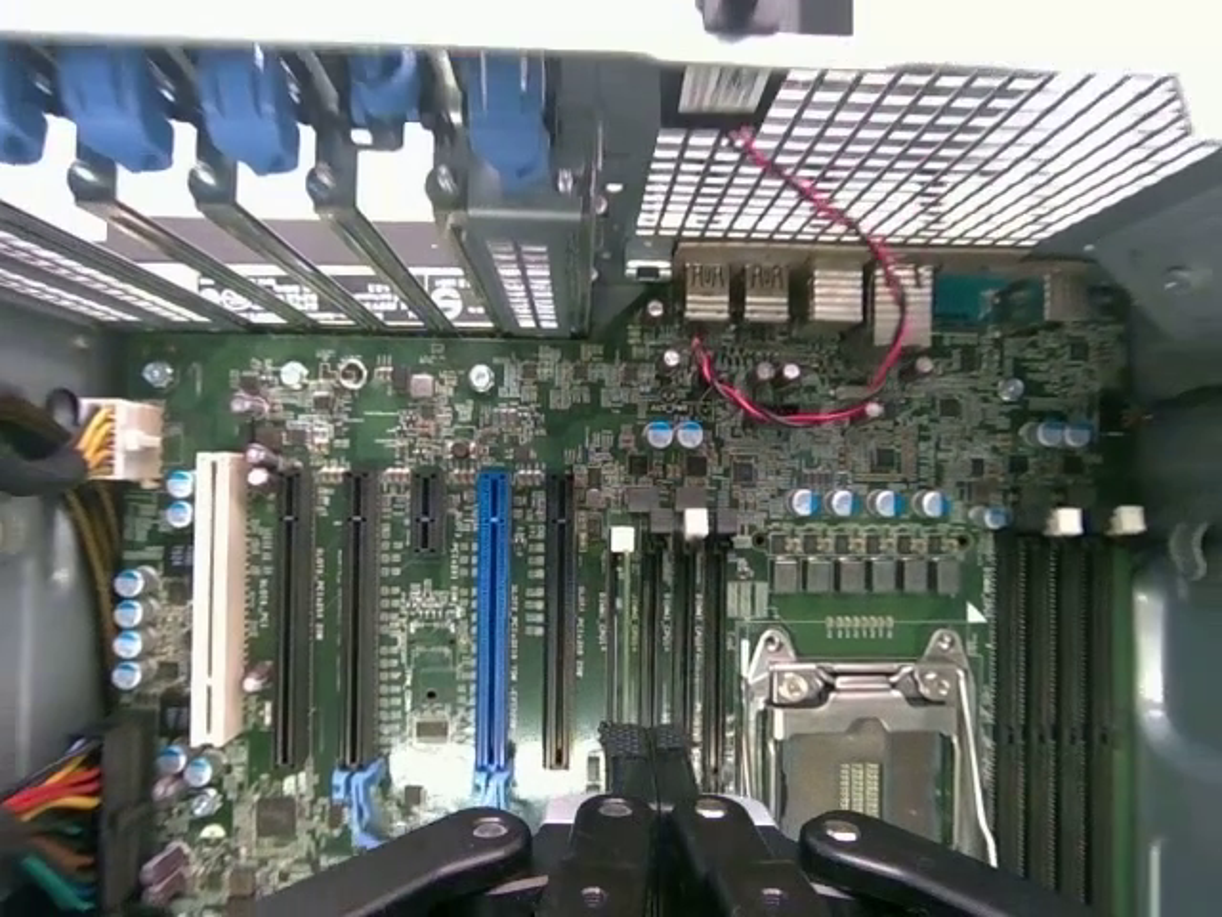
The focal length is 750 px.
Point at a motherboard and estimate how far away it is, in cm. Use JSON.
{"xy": [573, 478], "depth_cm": 23.3}
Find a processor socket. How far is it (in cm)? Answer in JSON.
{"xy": [860, 736], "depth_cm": 23.8}
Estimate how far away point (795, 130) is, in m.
0.141
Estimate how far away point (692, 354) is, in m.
0.241
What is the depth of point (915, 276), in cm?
21.5
